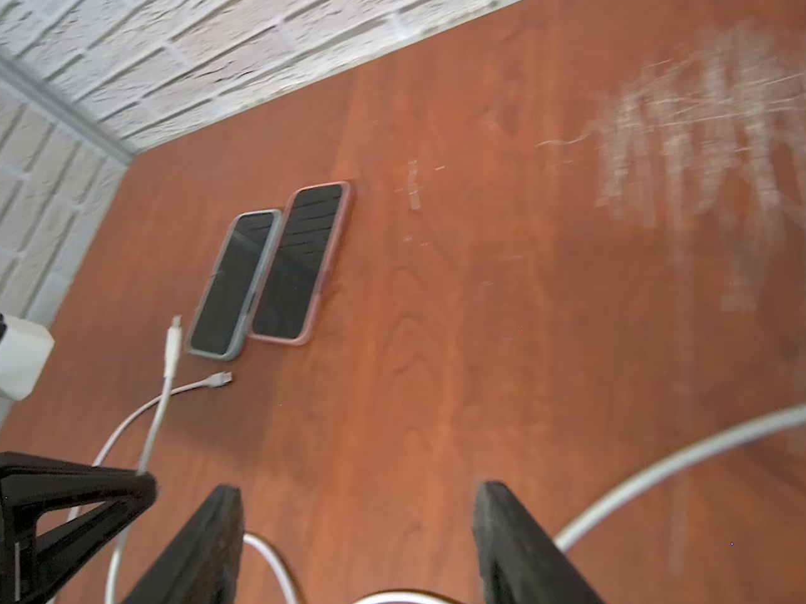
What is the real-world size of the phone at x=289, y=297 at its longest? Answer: ~15.5 cm
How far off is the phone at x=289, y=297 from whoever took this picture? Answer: ~38.1 cm
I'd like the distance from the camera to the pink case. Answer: ~40.6 cm
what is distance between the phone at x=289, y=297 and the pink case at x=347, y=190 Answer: ~11.0 cm
